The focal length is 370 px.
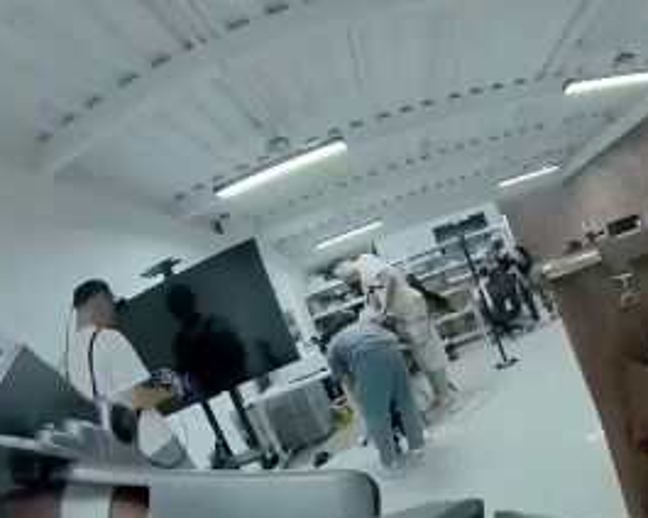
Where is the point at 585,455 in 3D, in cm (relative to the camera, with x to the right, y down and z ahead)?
(120.1, 96.0, 129.4)

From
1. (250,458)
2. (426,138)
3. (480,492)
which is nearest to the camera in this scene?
(480,492)

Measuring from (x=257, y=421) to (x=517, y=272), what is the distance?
3.35m

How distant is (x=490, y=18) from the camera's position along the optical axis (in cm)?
238.6

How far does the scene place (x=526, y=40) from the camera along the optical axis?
2.66m

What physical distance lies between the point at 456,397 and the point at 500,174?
3.13 meters

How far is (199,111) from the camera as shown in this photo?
290.9cm

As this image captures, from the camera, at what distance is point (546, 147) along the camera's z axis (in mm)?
4302

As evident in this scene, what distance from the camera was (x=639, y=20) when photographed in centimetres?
222.5

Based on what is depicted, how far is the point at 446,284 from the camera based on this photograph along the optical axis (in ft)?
14.82

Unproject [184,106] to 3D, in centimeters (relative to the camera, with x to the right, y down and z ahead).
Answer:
(-103.4, -107.7, 278.6)

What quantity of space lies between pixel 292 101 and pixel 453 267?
8.875 feet

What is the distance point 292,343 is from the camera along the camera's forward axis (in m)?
2.02

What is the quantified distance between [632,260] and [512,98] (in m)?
3.75

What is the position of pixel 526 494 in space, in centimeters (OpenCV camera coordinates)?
(84.9, 109.1, 128.2)

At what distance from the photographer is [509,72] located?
10.344 feet

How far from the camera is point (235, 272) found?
7.111 ft

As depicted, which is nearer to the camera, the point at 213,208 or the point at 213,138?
the point at 213,138

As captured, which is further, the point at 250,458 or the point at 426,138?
the point at 426,138

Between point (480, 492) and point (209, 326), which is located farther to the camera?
point (209, 326)

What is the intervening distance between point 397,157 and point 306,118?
163.8cm

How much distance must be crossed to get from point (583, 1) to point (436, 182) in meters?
3.05

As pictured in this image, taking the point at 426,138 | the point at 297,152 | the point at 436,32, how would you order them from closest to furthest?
the point at 436,32 → the point at 297,152 → the point at 426,138
